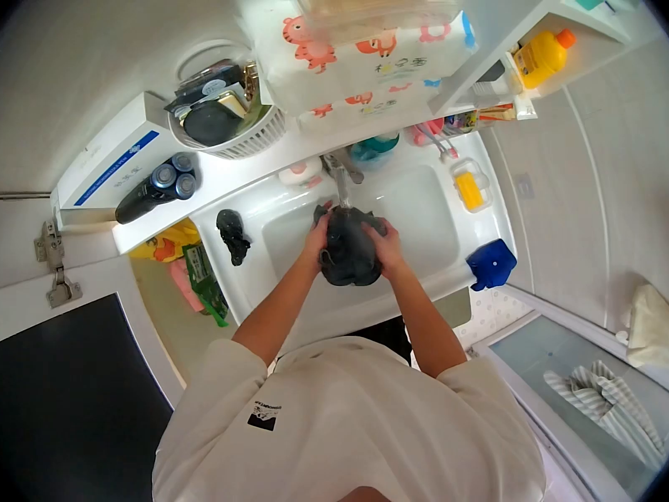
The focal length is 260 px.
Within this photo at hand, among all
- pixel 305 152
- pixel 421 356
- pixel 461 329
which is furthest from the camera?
pixel 461 329

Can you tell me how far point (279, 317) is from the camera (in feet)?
1.52

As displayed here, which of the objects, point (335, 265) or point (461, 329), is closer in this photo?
point (335, 265)

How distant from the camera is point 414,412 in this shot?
0.848 feet

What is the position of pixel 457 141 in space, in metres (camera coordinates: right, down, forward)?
(0.343, -0.302, 0.613)

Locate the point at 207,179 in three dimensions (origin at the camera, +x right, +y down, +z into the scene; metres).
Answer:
(-0.159, -0.090, 0.289)

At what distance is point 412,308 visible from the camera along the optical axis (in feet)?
1.53

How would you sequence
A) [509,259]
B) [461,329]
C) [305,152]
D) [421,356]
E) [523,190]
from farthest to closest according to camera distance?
1. [461,329]
2. [509,259]
3. [523,190]
4. [421,356]
5. [305,152]

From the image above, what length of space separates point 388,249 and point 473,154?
378mm

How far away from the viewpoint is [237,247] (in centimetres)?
61.4

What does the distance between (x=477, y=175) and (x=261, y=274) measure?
649 millimetres

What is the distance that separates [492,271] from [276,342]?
572 mm

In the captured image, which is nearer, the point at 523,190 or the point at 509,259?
the point at 523,190

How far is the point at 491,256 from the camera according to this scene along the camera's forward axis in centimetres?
61.3

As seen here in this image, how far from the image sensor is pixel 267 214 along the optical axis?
64.8cm

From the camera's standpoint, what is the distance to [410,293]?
0.48m

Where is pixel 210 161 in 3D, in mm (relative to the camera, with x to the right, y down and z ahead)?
(-155, -111, 282)

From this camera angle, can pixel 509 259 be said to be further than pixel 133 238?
Yes

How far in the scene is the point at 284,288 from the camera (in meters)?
0.50

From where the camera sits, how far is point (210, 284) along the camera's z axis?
732mm

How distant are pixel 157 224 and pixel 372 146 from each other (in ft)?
1.27

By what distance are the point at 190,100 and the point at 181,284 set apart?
0.88 metres

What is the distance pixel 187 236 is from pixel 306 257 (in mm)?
369
